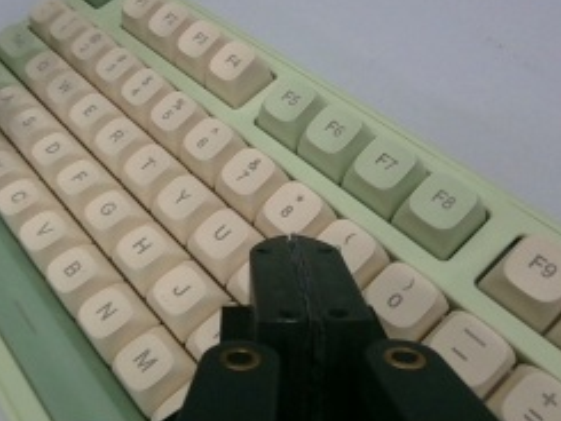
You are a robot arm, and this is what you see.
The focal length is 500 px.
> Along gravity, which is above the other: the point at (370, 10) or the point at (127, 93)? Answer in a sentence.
It's the point at (127, 93).
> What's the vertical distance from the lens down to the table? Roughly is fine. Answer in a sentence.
It's 147 mm up.
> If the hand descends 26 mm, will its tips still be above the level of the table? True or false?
True
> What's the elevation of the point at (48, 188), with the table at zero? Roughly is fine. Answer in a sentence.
Its height is 23 mm.
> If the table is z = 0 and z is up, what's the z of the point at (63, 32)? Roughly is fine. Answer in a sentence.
Its height is 33 mm.
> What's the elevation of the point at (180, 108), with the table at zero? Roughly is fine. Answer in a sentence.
It's 35 mm up.
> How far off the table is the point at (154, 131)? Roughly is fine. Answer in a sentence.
Its height is 30 mm.
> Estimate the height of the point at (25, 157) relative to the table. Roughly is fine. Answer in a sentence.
It's 23 mm up.
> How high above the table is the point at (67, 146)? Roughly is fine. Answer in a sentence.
Its height is 29 mm.
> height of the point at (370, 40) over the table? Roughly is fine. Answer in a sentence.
Its height is 0 mm.
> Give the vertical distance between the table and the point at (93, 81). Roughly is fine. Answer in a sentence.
It's 28 mm up.
